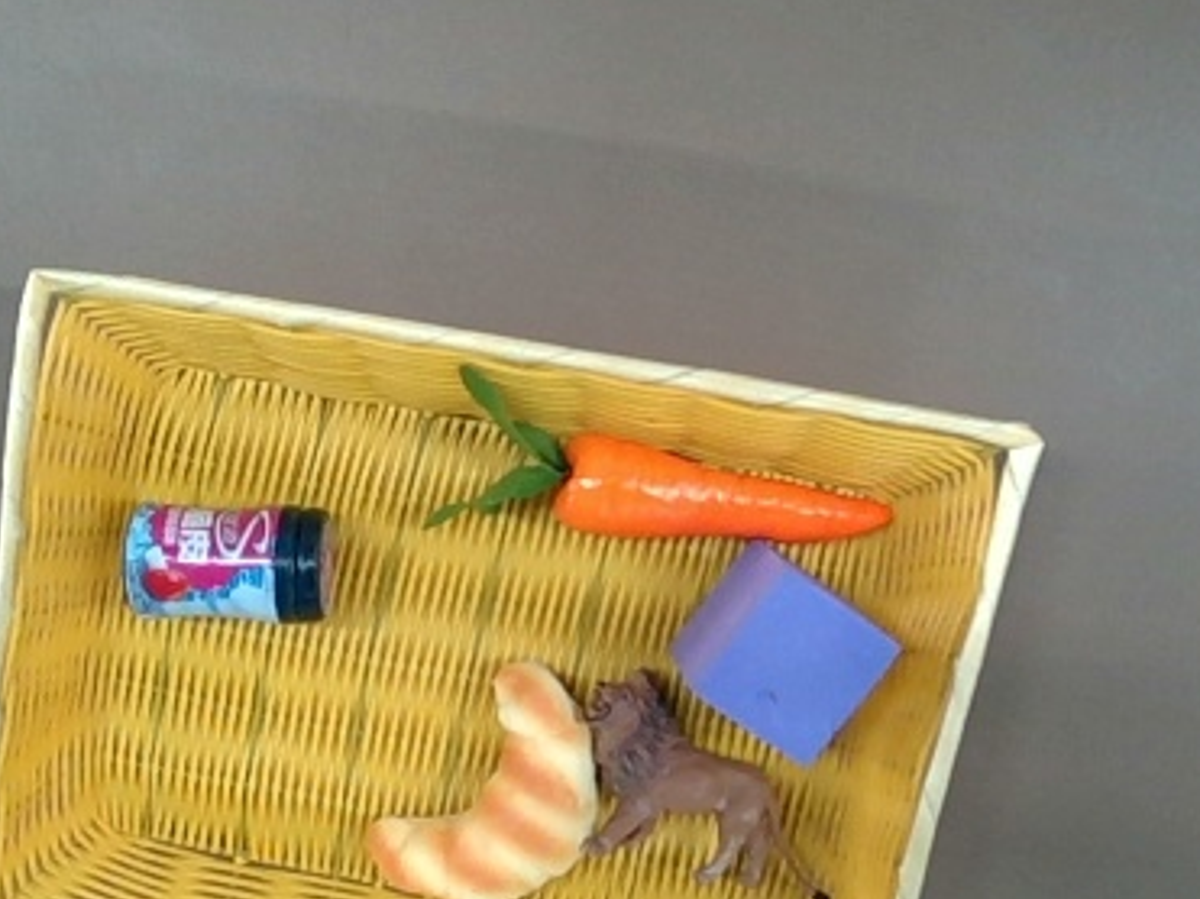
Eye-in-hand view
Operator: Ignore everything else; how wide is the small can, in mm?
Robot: 43 mm wide.
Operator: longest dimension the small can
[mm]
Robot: Best guess, 83 mm.
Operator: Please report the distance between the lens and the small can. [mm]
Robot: 498 mm or so.
